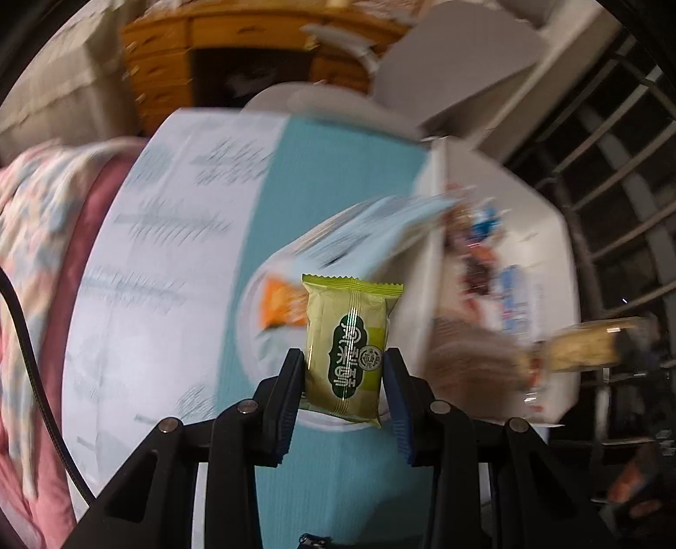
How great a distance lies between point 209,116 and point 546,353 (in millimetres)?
574

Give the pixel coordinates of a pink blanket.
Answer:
[56,335]

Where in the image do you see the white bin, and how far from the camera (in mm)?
(555,272), 303 mm

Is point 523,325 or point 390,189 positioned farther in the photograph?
point 390,189

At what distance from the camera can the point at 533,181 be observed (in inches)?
20.55

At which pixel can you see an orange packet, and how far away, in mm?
(276, 305), 238 mm

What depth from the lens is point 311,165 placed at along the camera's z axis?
33.4cm

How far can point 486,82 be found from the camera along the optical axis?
341mm

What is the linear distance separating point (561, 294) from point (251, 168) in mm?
454

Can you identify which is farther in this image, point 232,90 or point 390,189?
point 232,90

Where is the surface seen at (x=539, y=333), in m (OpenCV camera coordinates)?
(0.260, 0.073, 0.270)

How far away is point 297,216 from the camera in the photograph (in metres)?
0.299

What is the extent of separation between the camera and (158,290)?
0.762ft

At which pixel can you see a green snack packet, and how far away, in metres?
[348,346], 0.117 metres

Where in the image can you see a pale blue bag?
(376, 237)

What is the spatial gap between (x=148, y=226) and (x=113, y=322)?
0.383 ft

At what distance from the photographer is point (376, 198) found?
1.104ft

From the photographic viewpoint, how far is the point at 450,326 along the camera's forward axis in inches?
8.20

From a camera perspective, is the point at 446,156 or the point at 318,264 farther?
the point at 446,156

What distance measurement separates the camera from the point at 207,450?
0.205 feet

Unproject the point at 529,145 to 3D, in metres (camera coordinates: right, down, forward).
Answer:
(0.513, -0.359, 0.529)
